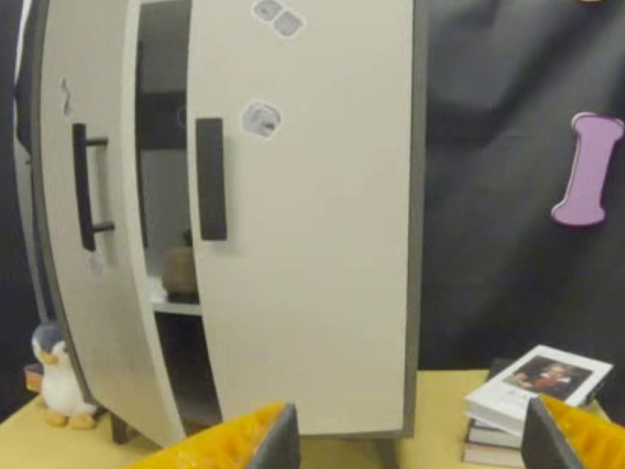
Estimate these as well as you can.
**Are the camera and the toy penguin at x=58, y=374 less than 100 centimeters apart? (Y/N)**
Y.

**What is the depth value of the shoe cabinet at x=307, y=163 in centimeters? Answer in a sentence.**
The shoe cabinet at x=307, y=163 sits about 51.3 centimeters away.

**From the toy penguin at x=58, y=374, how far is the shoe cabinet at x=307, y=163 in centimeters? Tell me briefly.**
About 60.9 centimeters apart.

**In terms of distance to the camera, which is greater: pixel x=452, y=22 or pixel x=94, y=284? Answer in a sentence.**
Pixel x=452, y=22 is the farther one.

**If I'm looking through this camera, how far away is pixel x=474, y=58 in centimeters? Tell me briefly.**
Looks like 99.1 centimeters.

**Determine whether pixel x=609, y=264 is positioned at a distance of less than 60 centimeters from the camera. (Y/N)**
N.

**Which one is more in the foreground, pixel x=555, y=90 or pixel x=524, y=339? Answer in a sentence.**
Pixel x=555, y=90 is nearer.

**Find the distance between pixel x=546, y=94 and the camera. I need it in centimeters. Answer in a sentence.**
Pixel x=546, y=94 sits about 98.2 centimeters away.

